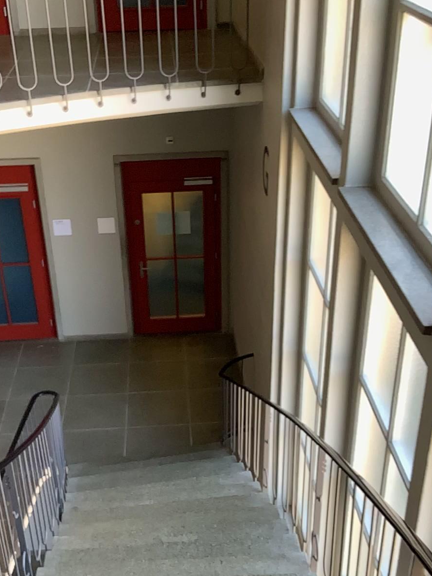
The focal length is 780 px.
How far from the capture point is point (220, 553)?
15.2 ft

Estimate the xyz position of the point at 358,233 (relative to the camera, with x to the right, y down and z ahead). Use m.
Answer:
(0.73, -0.27, 4.01)

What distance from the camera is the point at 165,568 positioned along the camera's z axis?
4.39 m

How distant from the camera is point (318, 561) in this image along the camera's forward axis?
415 centimetres

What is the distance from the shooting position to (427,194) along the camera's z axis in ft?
11.2

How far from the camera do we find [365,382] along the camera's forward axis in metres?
4.28

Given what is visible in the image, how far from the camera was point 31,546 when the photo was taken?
14.9 feet

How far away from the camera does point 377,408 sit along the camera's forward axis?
4232mm

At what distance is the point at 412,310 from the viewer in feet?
10.1

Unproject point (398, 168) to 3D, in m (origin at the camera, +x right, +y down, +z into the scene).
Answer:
(0.88, -0.57, 3.80)

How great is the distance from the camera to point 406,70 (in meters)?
3.75
